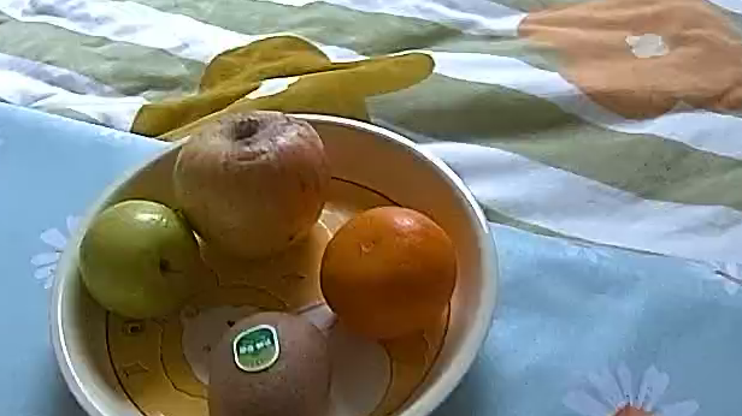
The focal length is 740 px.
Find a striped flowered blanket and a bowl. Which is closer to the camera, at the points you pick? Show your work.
Striped flowered blanket: at (639, 60), depth ≈ 74.8 cm
Bowl: at (130, 375), depth ≈ 31.6 cm
Depths: 31.6 < 74.8
Closer to the camera: bowl
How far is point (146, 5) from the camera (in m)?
0.89
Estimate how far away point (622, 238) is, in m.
0.61
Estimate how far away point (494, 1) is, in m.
0.84
